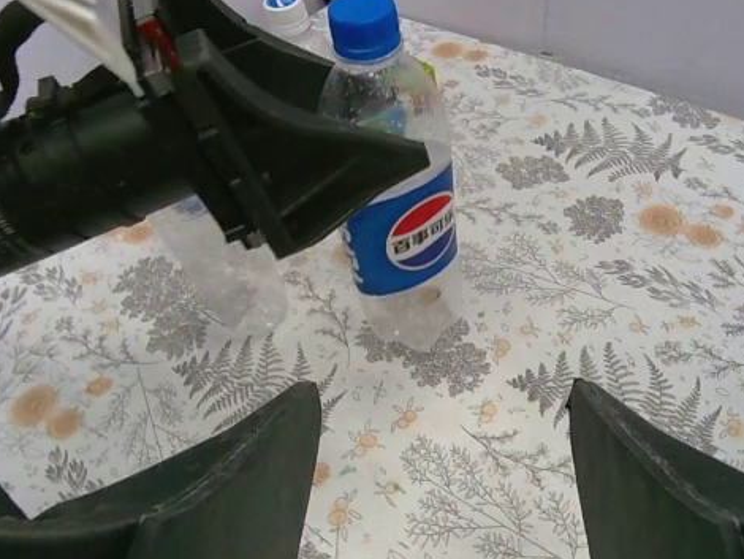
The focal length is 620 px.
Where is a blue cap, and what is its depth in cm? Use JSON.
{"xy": [363, 16], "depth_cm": 26.1}
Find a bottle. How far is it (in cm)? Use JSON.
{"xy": [402, 238], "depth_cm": 35.3}
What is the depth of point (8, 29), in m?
0.216
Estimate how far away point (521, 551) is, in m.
0.409
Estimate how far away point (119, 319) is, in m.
0.574
